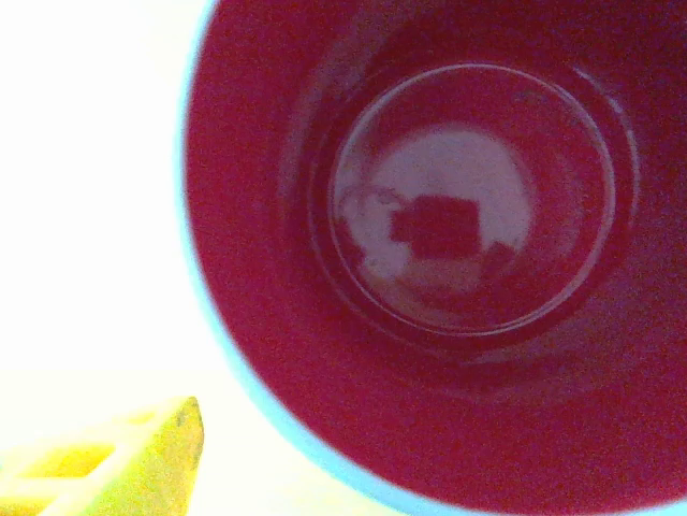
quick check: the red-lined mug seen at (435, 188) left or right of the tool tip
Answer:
right
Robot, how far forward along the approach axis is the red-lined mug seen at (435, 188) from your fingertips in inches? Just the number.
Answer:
1.9
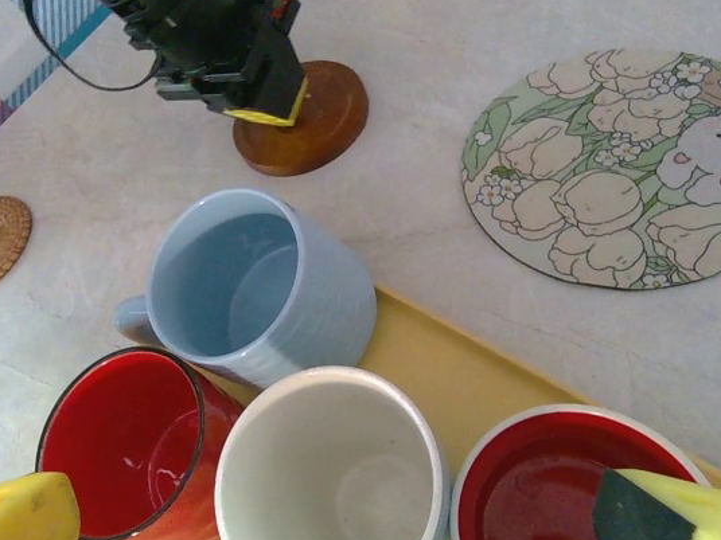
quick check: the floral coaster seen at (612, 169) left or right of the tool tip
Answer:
right
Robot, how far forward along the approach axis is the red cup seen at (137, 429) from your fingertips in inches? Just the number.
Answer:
6.5
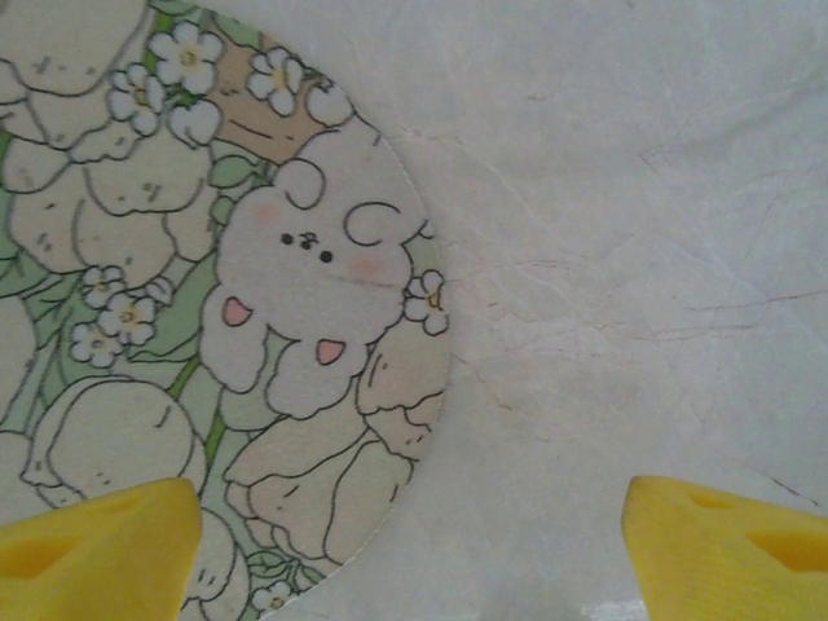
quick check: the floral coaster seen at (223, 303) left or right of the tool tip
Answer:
left
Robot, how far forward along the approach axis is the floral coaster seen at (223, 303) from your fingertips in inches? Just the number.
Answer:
2.2
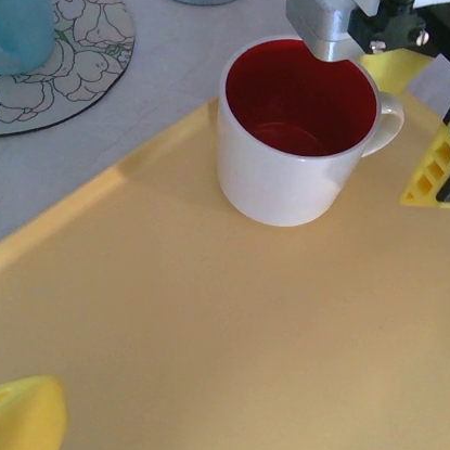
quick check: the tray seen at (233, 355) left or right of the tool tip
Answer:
left
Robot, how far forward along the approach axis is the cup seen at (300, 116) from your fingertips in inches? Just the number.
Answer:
8.9
